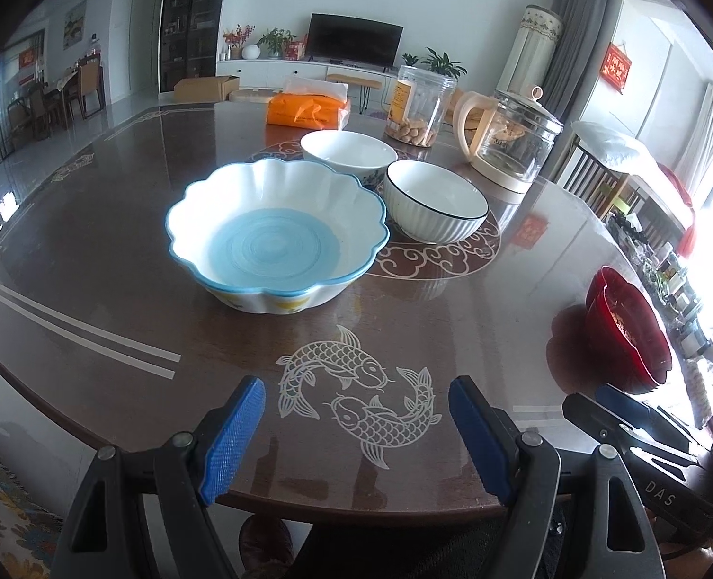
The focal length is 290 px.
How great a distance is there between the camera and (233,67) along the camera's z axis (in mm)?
2086

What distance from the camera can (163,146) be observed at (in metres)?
0.372

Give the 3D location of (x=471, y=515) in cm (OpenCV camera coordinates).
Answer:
(7.8, 15.0, 14.0)

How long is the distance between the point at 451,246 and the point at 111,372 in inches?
13.53

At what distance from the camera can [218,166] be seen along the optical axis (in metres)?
0.339

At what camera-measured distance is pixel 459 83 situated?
7.147ft

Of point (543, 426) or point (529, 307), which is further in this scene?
point (529, 307)

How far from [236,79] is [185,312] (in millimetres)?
3005

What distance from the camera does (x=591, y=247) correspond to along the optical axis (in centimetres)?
44.4

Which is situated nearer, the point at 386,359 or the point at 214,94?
the point at 386,359

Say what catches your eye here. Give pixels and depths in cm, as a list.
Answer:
- table (115, 309): 17.9 cm

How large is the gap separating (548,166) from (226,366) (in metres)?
2.791

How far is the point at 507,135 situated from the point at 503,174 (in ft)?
0.260

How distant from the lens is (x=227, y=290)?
0.506 ft

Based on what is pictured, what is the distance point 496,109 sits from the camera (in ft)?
1.353

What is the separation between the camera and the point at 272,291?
0.523ft

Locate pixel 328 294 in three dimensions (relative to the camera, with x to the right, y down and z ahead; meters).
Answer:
(-0.019, 0.003, 0.196)

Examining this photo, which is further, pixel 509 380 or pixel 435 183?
pixel 435 183
